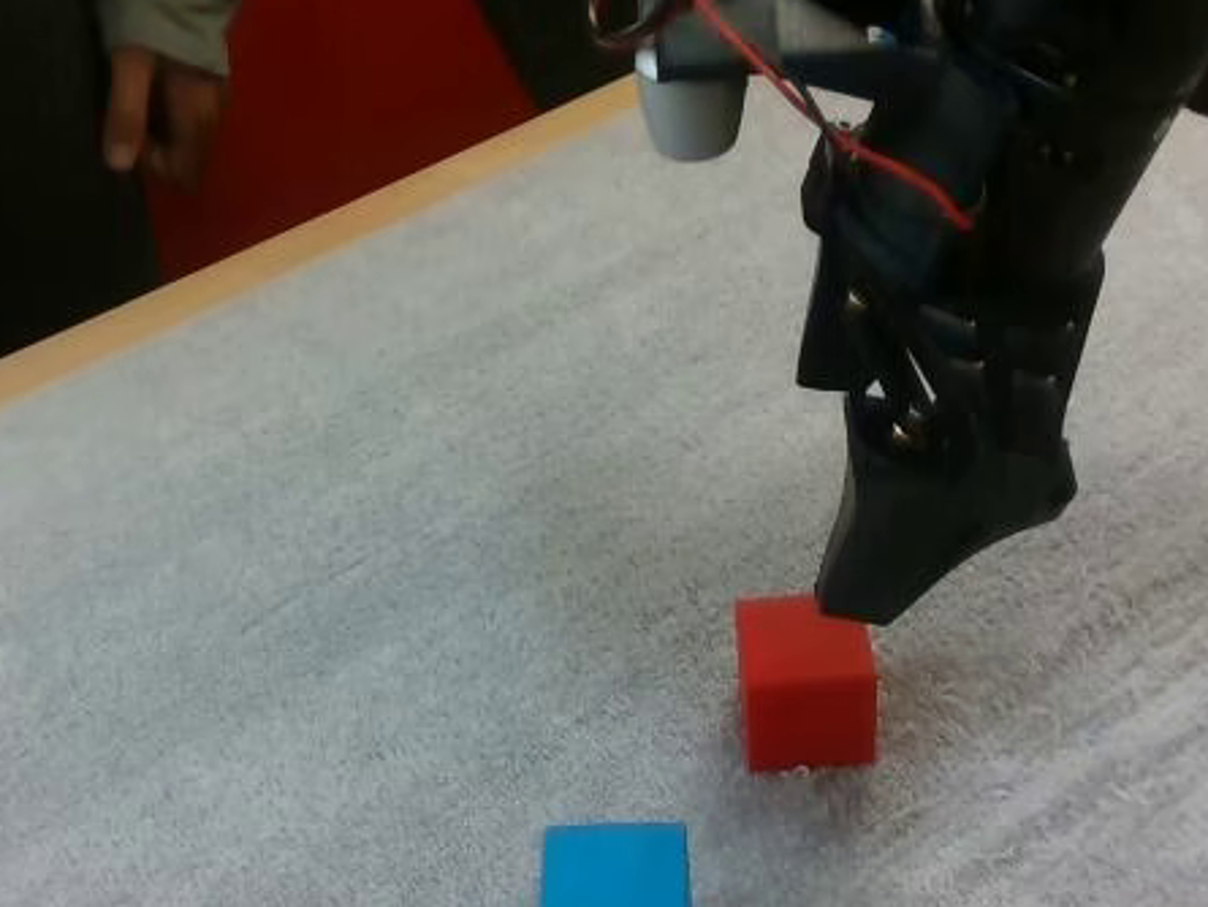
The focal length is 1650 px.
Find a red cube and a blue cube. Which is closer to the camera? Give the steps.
Red cube: pixel (807, 669), depth ≈ 48.5 cm
Blue cube: pixel (614, 881), depth ≈ 43.3 cm
Compare the depths: 43.3 < 48.5
Closer: blue cube
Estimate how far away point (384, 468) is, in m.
0.645
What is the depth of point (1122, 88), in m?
0.329
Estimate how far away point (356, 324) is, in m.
0.729
